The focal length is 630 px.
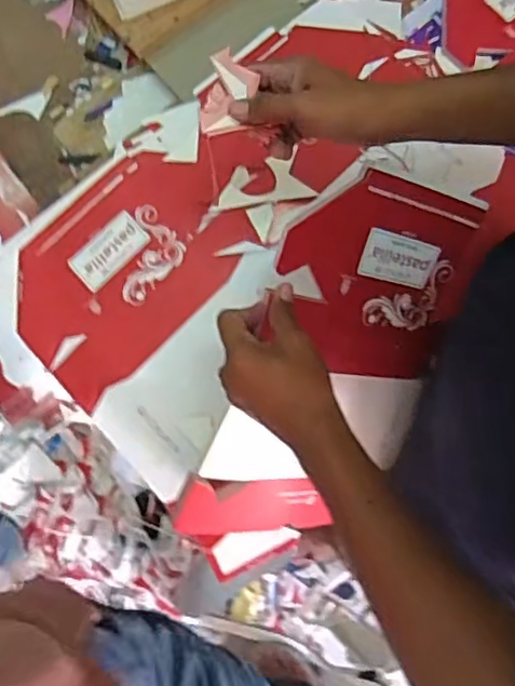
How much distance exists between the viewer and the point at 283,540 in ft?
2.396

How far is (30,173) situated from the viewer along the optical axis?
822 millimetres

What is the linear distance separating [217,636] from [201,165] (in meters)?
1.012

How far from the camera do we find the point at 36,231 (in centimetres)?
73.5

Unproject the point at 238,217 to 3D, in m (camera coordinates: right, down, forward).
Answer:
(-0.022, -0.151, 0.705)

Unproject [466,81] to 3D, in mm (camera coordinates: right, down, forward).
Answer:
(164, -207, 456)

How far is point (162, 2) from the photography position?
2.555 ft

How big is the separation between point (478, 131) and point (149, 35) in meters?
0.494

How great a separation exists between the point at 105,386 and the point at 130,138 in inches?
11.96

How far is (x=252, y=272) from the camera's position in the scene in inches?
27.71

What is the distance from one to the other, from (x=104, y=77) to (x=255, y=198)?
1.084ft

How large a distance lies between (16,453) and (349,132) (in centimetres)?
121.9

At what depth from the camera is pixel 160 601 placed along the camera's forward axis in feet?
4.563

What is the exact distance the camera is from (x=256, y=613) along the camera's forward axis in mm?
1412

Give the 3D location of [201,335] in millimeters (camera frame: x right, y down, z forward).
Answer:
(-61, -19, 707)

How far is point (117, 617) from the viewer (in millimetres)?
829

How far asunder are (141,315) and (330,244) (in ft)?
0.814

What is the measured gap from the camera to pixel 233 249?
0.698 meters
